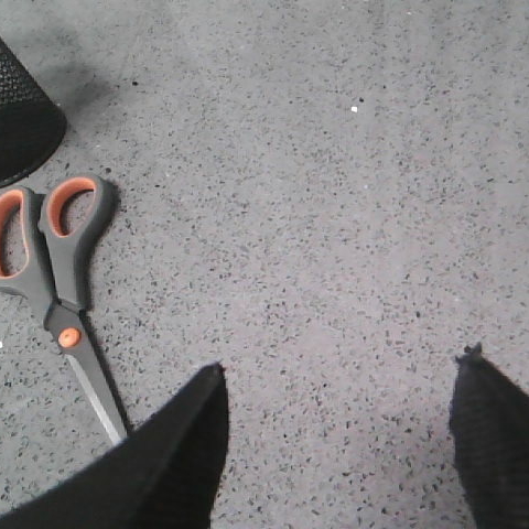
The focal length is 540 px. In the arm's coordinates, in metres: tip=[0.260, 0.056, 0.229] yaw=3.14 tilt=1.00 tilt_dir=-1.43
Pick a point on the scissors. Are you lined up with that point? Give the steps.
Scissors: pixel (51, 280)
Spot straight below the gripper: (412, 502)
Offset right in the picture ≈ -0.178 m
Offset up in the picture ≈ 0.120 m
Picture right, in the arm's axes = (cos(yaw), sin(yaw)) = (cos(3.14), sin(3.14)) = (-1.000, 0.002)
Picture up, in the arm's axes = (-sin(yaw), cos(yaw)) = (-0.002, -1.000)
Move = offset right × picture right + offset up × picture up = -0.178 × (-1.000, 0.002) + 0.120 × (-0.002, -1.000) = (0.178, -0.120) m
Goal = tip + move = (0.260, 0.056) + (0.178, -0.120) = (0.438, -0.064) m
Distance to move = √(0.178² + (-0.120)²) = 0.215 m
Lined up (within 0.02 m)? 0.215 ≥ 0.02, so no
